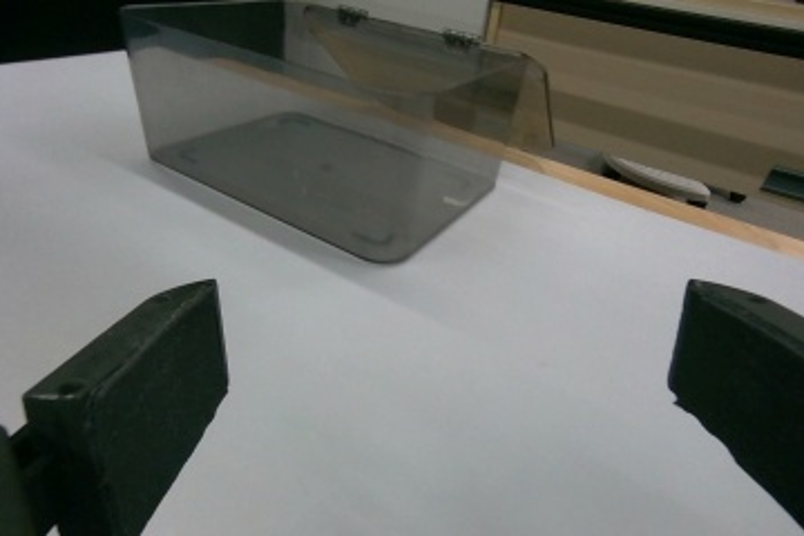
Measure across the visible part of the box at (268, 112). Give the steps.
True size ≈ 25.0 cm
Edge pixels: (135, 81), (498, 166)
Size in pixels = √((498 − 135)² + (166 − 81)²) = 373 px
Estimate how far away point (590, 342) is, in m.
0.245
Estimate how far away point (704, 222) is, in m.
0.416
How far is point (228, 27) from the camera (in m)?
0.370
